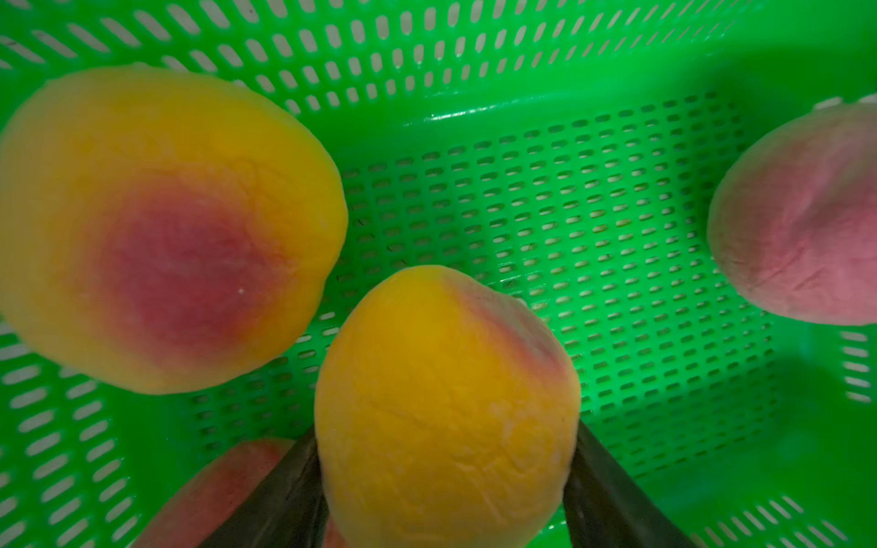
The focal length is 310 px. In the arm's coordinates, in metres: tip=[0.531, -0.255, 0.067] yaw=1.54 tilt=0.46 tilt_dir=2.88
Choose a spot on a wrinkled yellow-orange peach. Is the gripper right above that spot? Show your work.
Wrinkled yellow-orange peach: pixel (441, 369)
Going straight down, the gripper lands at: (442, 437)
Gap right in the image ≈ -0.003 m
Gap up in the image ≈ 0.029 m
Image right, in the arm's axes = (cos(yaw), sin(yaw)) = (cos(1.54), sin(1.54)) = (0.031, 1.000)
Image up, in the arm's axes = (-sin(yaw), cos(yaw)) = (-1.000, 0.031)
Move = gap right × image right + gap up × image up = -0.003 × (0.031, 1.000) + 0.029 × (-1.000, 0.031) = (-0.029, -0.002) m
New position = tip + move = (0.531, -0.255) + (-0.029, -0.002) = (0.502, -0.257) m
Length of the move = √((-0.029)² + (-0.002)²) = 0.029 m
Lined up (within 0.02 m)? 0.029 ≥ 0.02, so no
